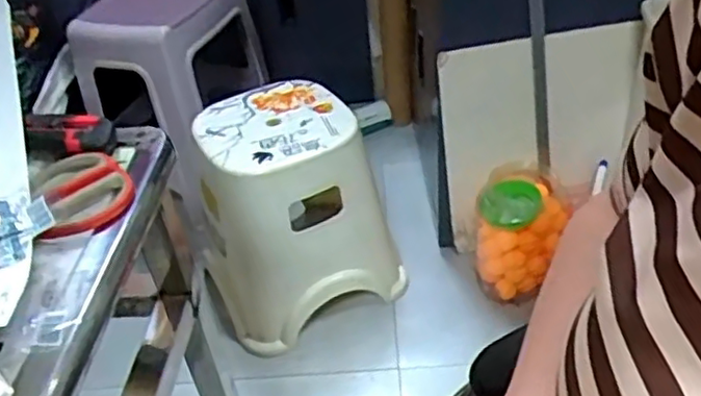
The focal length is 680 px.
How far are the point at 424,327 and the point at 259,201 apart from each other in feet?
1.290

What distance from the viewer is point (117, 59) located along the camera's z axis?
4.483 feet

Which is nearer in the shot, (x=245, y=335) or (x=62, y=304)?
(x=62, y=304)

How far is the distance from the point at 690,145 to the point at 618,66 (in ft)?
3.377

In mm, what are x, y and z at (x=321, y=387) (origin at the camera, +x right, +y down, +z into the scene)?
(-50, 327, 1177)

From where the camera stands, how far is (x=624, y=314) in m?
0.207

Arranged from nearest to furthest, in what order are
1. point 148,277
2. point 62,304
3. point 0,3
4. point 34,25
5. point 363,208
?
1. point 62,304
2. point 0,3
3. point 148,277
4. point 363,208
5. point 34,25

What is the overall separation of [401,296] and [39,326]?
3.137 feet

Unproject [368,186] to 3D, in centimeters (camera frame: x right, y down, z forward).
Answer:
(3.2, -2.1, 118.4)

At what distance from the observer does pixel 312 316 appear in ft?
4.112

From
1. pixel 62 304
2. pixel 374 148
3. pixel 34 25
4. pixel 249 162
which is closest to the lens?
pixel 62 304

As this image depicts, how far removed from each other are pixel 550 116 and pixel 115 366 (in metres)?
0.873

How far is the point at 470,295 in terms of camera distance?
4.102ft

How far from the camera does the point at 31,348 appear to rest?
38.4 cm

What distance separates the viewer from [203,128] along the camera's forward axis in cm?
117.6

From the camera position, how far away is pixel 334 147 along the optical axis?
1107mm

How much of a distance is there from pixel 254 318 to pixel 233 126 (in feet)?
1.114

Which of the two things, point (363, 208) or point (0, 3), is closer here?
point (0, 3)

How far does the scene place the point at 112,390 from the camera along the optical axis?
1177 millimetres

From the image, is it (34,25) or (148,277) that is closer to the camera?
(148,277)

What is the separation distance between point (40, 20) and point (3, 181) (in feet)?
3.962

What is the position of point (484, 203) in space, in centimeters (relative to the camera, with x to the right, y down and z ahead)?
(23.8, 1.0, 121.0)

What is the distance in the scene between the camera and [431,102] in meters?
1.643
